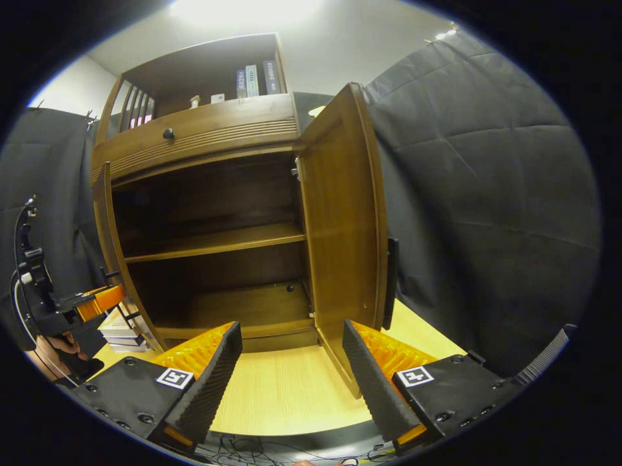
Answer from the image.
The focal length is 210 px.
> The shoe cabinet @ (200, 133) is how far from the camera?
347 mm
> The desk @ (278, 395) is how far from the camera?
340 mm
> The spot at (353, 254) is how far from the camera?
222 mm
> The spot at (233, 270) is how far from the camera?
770 mm
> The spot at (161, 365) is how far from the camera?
64 mm
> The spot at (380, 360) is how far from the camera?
86 mm
